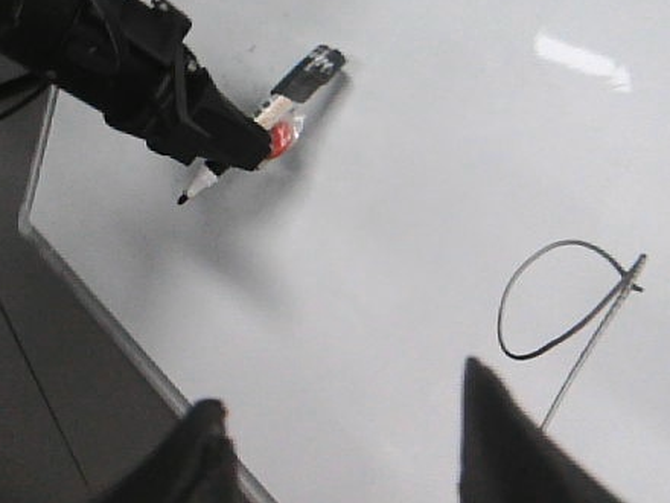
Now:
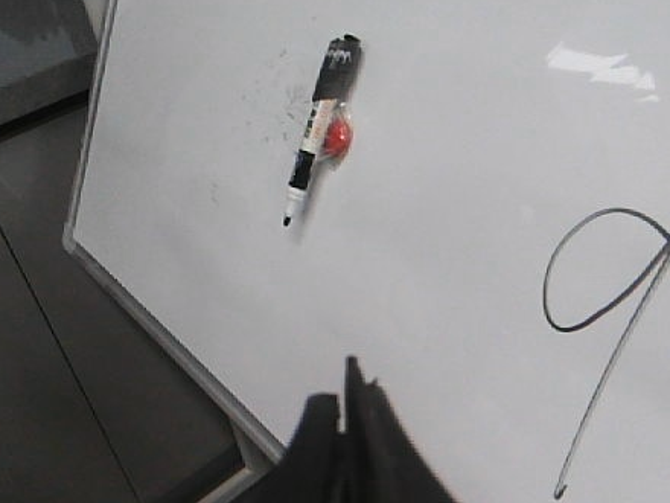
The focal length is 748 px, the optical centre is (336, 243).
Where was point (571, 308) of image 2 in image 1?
[524, 338]
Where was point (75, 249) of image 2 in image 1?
[30, 232]
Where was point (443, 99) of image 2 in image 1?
[410, 114]
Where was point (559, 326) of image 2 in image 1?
[512, 354]
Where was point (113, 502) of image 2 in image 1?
[61, 485]
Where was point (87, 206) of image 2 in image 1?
[45, 188]
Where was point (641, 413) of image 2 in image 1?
[586, 448]
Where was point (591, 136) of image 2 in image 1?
[554, 165]
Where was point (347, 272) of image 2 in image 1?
[305, 280]
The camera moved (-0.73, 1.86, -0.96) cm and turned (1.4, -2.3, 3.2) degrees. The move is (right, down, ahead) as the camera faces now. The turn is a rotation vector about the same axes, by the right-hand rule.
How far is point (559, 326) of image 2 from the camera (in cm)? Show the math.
Same point in image 1: (512, 354)
Lens distortion: small
With the camera's turn undone = (512, 354) rotated by (-1.4, 2.3, -3.2) degrees = (551, 363)
Shift in y = 363 - 326 = 37 px
Pixels from centre = 363 - 243 = 120 px
Depth = (focal length * move down - pixels from centre * move ahead) / shift = (748 * 1.86 - 120 * (-0.96)) / 37 = (1391.28 - (-115.2)) / 37 = 1506.48 / 37 = 40.7 cm
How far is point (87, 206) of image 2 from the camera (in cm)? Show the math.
Same point in image 1: (45, 188)
Lens distortion: small
With the camera's turn undone = (45, 188) rotated by (-1.4, 2.3, -3.2) degrees = (77, 222)
Shift in y = 222 - 206 = 16 px
Pixels from centre = 222 - 243 = -21 px
Depth = (focal length * move down - pixels from centre * move ahead) / shift = (748 * 1.86 - (-21) * (-0.96)) / 16 = (1391.28 - 20.16) / 16 = 1371.12 / 16 = 85.7 cm
